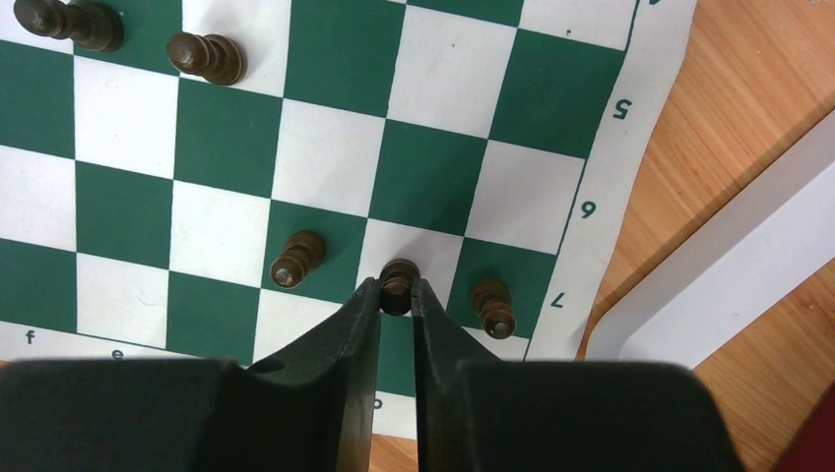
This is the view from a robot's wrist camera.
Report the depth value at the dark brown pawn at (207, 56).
Looks like 124 mm.
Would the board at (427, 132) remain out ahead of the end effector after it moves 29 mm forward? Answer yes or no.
Yes
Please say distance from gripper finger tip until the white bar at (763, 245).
The gap is 124 mm.
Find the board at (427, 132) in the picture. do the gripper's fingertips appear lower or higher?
In the picture, the gripper's fingertips appear lower than the board at (427, 132).
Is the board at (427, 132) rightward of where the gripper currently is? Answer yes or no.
Yes
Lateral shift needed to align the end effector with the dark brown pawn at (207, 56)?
That's 55 mm left.
